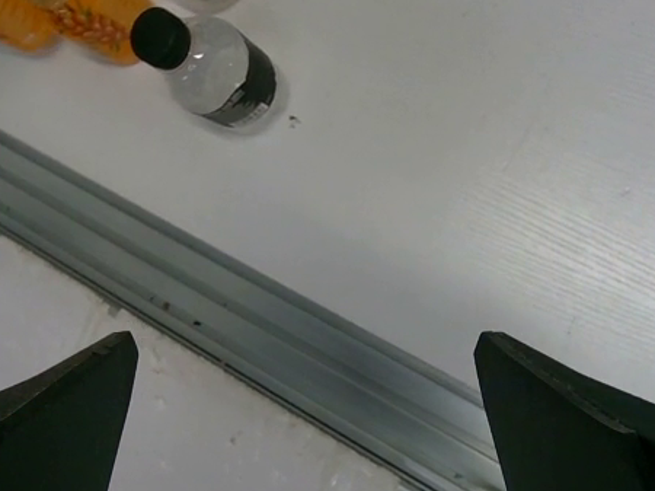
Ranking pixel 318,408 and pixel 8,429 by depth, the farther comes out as pixel 318,408.
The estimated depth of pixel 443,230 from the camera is 39.7 cm.
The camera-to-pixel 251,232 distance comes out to 44.0 cm.
